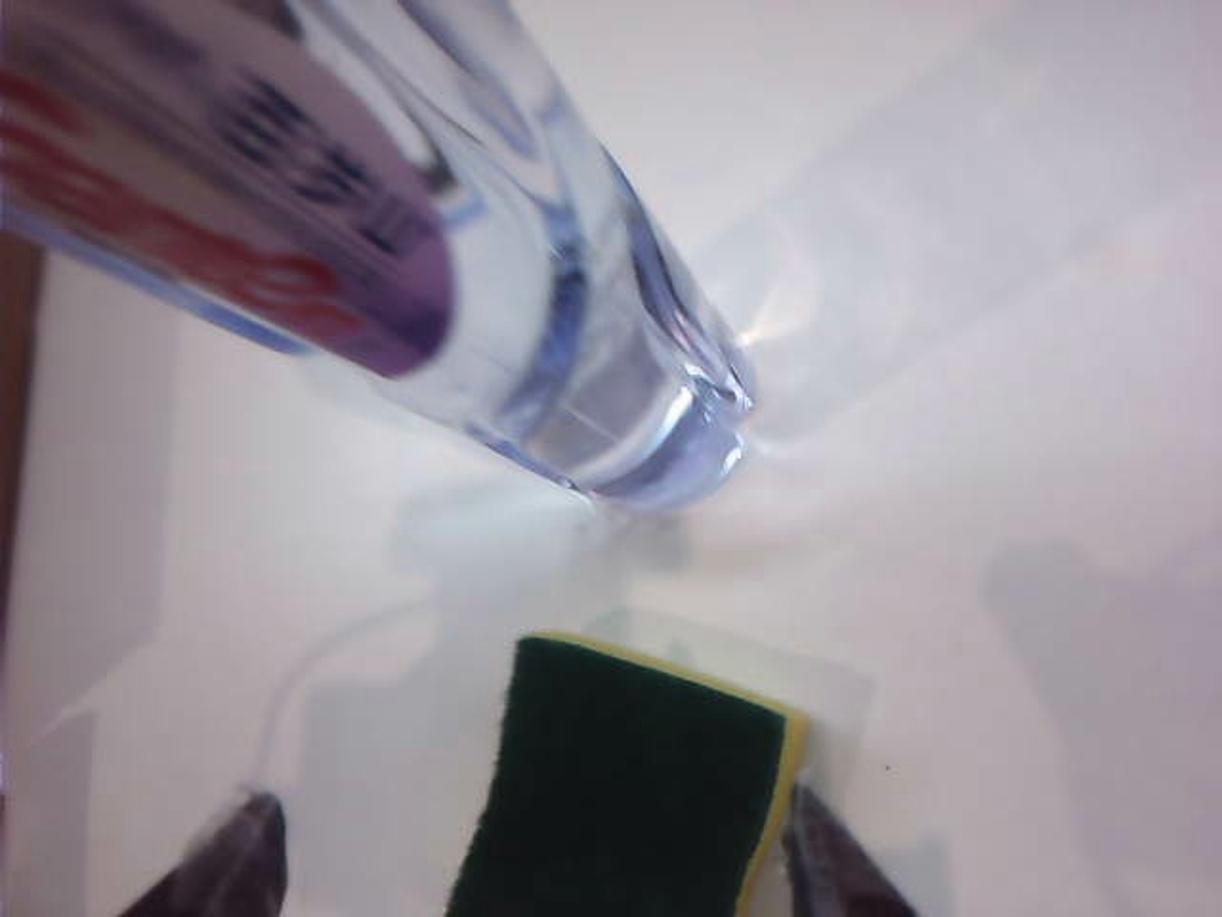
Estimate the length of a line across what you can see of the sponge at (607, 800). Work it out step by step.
Real span: about 6.7 cm
Opposite edges: (496, 771), (769, 844)
Span in pixels = sqrt((769 - 496)^2 + (844 - 771)^2) = 283 px
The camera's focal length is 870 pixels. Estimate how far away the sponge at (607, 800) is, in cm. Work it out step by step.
Depth = focal length * real span / span in pixels = 870 * 6.7 / 283 = 20.6 cm
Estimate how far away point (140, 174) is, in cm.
8.1
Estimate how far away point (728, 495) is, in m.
0.24
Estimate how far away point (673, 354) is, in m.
0.18
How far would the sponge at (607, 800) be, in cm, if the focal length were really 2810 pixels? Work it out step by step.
Depth = focal length * real span / span in pixels = 2810 * 6.7 / 283 = 66.5 cm
